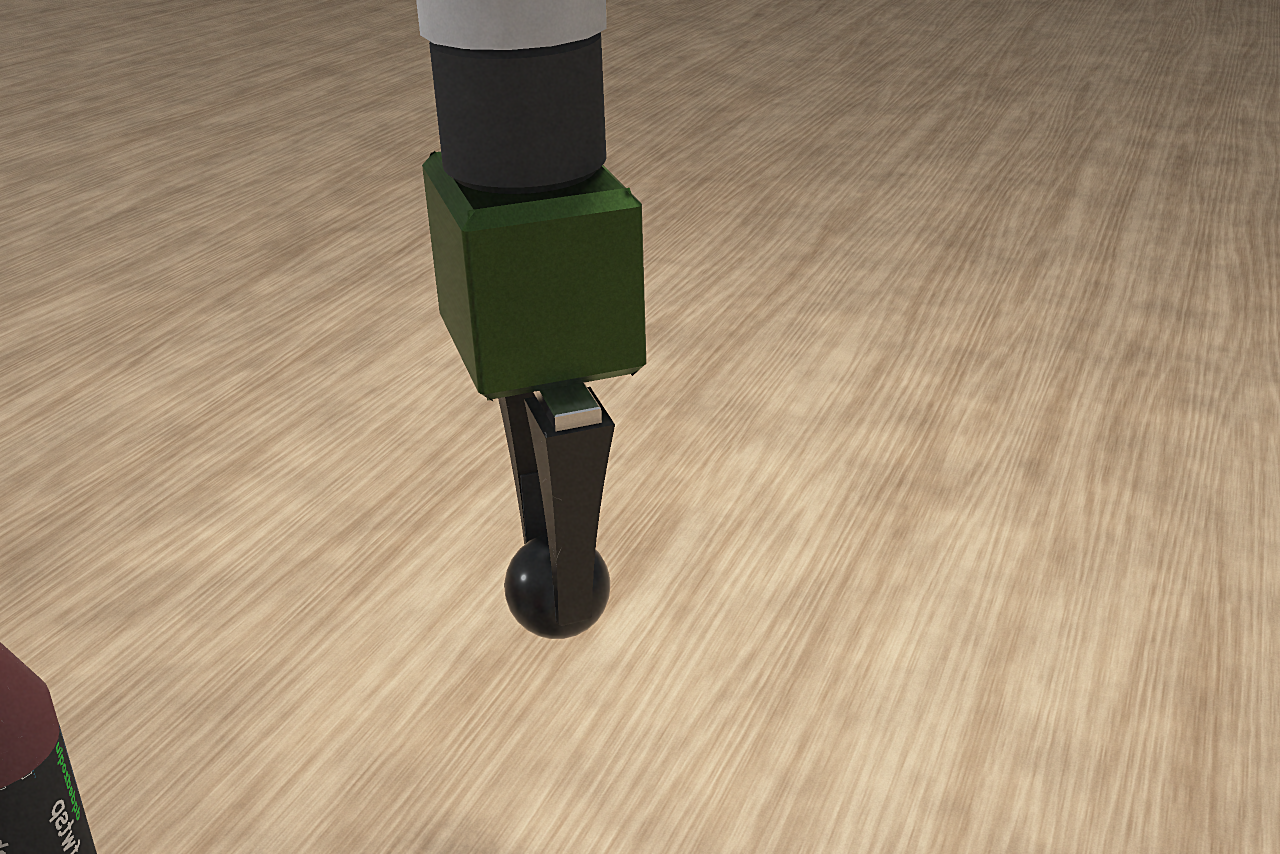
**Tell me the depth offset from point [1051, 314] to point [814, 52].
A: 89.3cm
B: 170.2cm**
A

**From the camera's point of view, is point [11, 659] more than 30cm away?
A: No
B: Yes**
B

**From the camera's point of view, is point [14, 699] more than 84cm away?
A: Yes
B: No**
B

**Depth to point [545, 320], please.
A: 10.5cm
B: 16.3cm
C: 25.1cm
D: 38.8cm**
D

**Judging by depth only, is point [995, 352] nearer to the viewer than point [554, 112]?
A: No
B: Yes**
A

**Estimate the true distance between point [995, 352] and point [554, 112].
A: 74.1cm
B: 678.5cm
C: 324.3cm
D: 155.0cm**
A

